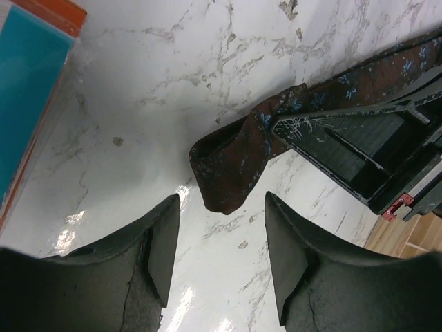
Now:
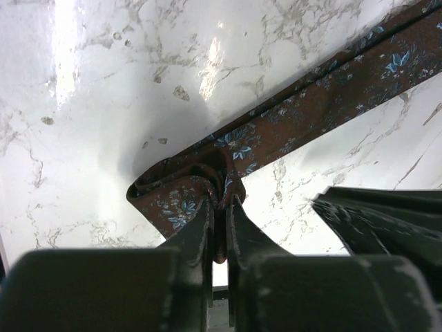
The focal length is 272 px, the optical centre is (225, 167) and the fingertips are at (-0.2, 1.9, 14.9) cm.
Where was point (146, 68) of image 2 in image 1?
[214, 109]
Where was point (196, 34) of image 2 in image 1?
[251, 92]
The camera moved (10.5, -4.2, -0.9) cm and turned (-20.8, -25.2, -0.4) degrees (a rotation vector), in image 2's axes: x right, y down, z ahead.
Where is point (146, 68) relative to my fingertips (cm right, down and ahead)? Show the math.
Same point in image 1: (214, 109)
Lens distortion: small
With the camera's turn undone = (214, 109) rotated by (20.8, 25.2, 0.4) degrees = (352, -22)
Disparity in x = 352 - 146 = 206 px
Pixels from centre = 352 - 225 = 127 px
Depth = (focal length * move right - pixels from centre * move ahead) / disparity = (272 * 10.5 - 127 * (-0.9)) / 206 = (2856 - (-114.3)) / 206 = 2970.3 / 206 = 14.4 cm
Right of the camera = (x - centre x) * depth / focal length = (146 - 225) * 14.4 / 272 = -4.2 cm
Down from the camera = (y - centre y) * depth / focal length = (68 - 167) * 14.4 / 272 = -5.2 cm
Offset = (right, down, depth) - fingertips = (-4.2, -5.2, 14.4) - (-0.2, 1.9, 14.9) = (-4.0, -7.1, -0.5) cm
Between the fingers? no
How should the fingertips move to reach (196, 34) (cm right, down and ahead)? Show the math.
Same point in image 1: (251, 92)
Lens distortion: small
With the camera's turn undone = (251, 92) rotated by (20.8, 25.2, 0.4) degrees = (411, -61)
Disparity in x = 411 - 196 = 215 px
Pixels from centre = 411 - 225 = 186 px
Depth = (focal length * move right - pixels from centre * move ahead) / disparity = (272 * 10.5 - 186 * (-0.9)) / 215 = (2856 - (-167.4)) / 215 = 3023.4 / 215 = 14.1 cm
Right of the camera = (x - centre x) * depth / focal length = (196 - 225) * 14.1 / 272 = -1.5 cm
Down from the camera = (y - centre y) * depth / focal length = (34 - 167) * 14.1 / 272 = -6.9 cm
Offset = (right, down, depth) - fingertips = (-1.5, -6.9, 14.1) - (-0.2, 1.9, 14.9) = (-1.3, -8.8, -0.8) cm
Between the fingers? no
